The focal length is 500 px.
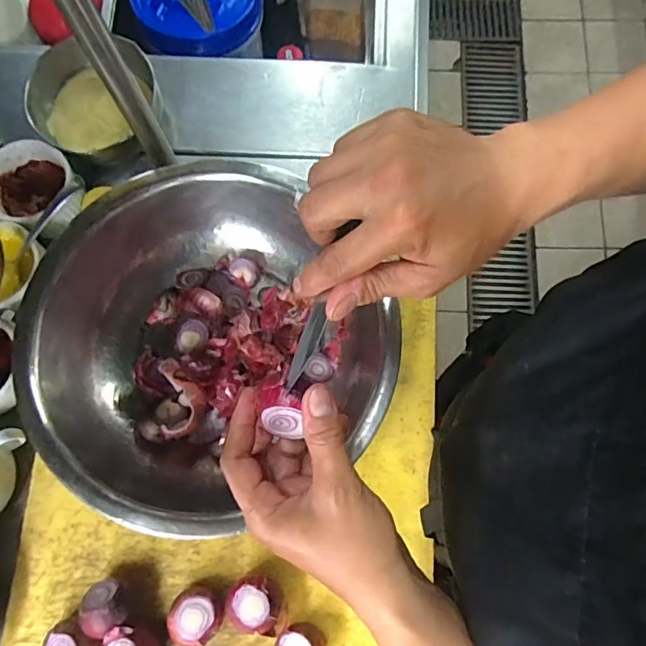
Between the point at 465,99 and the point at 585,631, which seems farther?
the point at 465,99

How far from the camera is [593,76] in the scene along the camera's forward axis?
66.99 inches

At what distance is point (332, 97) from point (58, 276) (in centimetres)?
38.4

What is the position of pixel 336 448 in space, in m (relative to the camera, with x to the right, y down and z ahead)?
(0.007, 0.071, 0.279)

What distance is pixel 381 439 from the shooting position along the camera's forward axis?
0.498 m

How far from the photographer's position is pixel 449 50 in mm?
1755

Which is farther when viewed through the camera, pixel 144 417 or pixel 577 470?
pixel 144 417

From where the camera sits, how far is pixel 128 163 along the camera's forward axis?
0.598 meters

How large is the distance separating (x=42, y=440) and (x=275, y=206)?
293 mm

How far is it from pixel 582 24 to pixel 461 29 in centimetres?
41.7

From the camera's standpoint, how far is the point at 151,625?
434 mm

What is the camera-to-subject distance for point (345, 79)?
2.098 feet

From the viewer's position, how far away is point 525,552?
243 mm

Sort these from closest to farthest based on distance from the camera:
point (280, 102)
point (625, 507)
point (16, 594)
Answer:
1. point (625, 507)
2. point (16, 594)
3. point (280, 102)

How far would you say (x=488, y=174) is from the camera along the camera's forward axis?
261 millimetres

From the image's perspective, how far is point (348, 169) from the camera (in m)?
0.261

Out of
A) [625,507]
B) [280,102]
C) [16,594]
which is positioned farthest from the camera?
[280,102]

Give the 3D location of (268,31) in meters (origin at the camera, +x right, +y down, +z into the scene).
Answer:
(-0.081, -0.435, 0.776)

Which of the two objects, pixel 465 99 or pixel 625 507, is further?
pixel 465 99

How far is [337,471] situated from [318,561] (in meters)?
0.050

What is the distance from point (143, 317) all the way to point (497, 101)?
156.2 centimetres

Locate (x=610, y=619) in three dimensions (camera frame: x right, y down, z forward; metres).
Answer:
(0.113, 0.117, 0.189)

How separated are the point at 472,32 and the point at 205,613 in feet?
6.515
